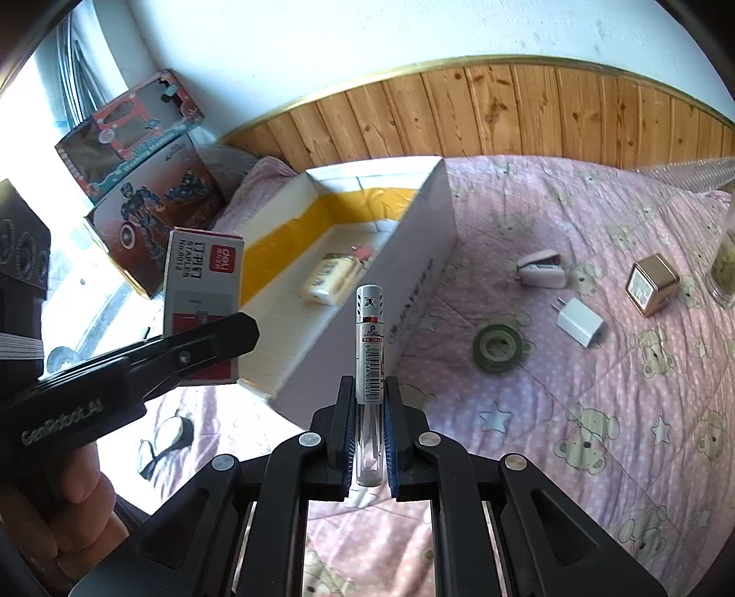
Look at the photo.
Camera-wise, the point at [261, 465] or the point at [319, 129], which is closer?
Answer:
Of the point at [319, 129] and the point at [261, 465], the one nearer the lens is the point at [261, 465].
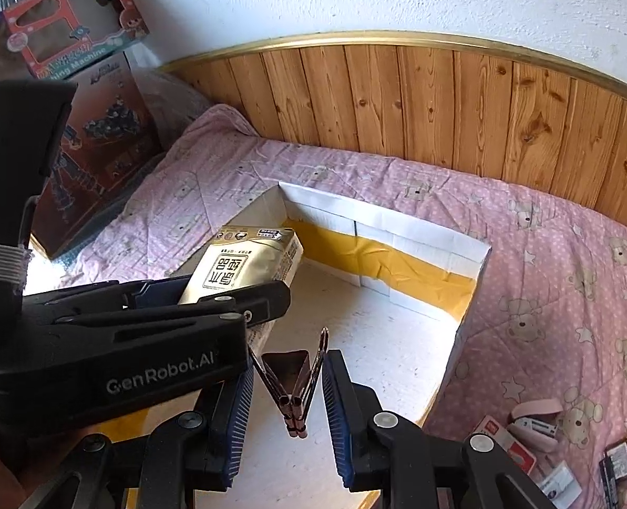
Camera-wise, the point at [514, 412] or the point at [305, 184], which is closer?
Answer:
Of the point at [305, 184] and the point at [514, 412], the one nearer the lens is the point at [514, 412].
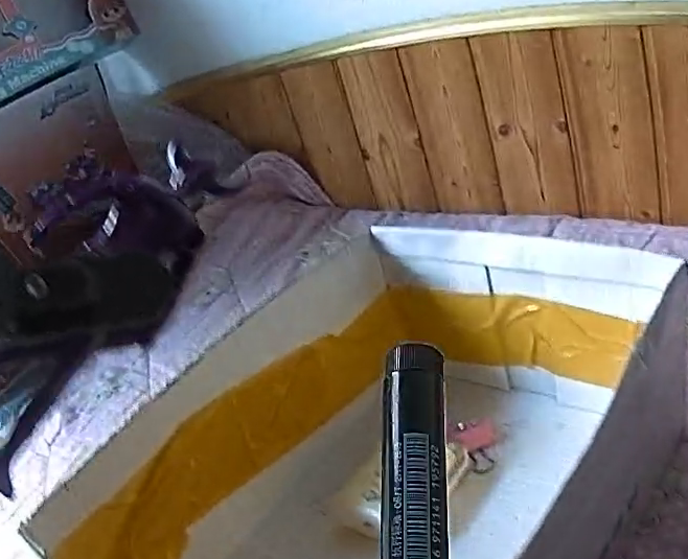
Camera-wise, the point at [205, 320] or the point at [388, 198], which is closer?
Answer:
Of the point at [388, 198] and the point at [205, 320], the one nearer the lens is the point at [205, 320].
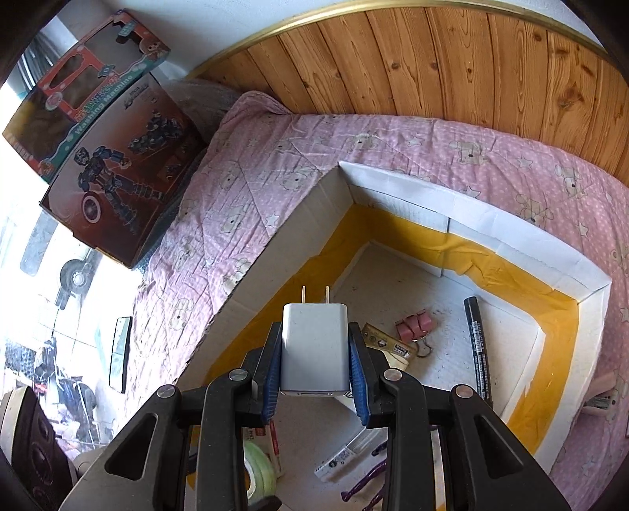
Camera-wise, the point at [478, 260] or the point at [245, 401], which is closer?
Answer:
Of the point at [245, 401] and the point at [478, 260], the one nearer the lens is the point at [245, 401].
